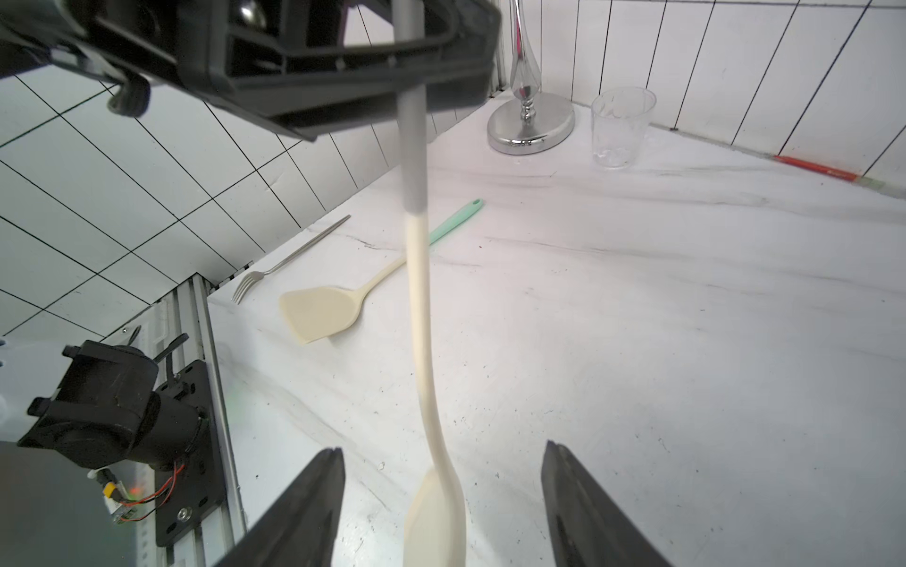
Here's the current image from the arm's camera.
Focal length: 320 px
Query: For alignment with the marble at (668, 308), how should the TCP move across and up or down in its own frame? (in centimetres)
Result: 22.9 centimetres right, then 7.6 centimetres down.
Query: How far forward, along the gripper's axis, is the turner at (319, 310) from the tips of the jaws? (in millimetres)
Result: About 288 millimetres.
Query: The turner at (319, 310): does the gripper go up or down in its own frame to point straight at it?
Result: Down.
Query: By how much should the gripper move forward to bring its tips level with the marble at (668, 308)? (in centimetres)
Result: About 21.5 centimetres.
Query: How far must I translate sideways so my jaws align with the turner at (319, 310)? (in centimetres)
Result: 16.0 centimetres left.
